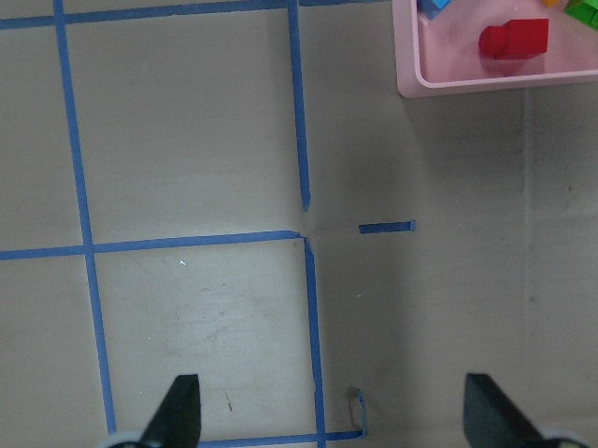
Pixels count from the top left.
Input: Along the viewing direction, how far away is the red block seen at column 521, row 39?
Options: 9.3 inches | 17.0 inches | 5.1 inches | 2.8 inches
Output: 17.0 inches
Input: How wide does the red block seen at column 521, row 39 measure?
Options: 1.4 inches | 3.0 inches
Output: 1.4 inches
